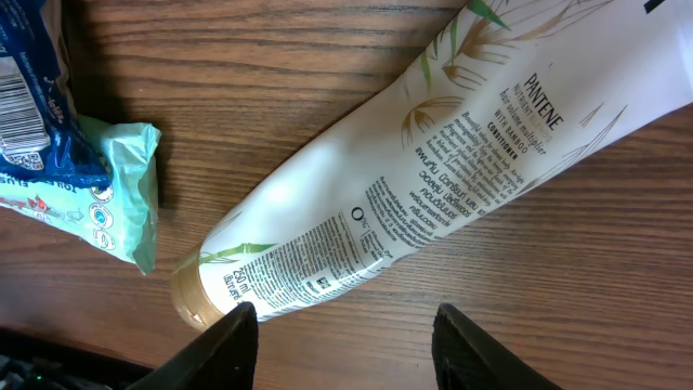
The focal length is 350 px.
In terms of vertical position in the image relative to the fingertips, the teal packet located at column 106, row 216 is further up.
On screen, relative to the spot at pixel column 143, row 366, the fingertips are higher.
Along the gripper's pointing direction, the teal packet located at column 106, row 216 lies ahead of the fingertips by 83 mm.
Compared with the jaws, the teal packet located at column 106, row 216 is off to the left.
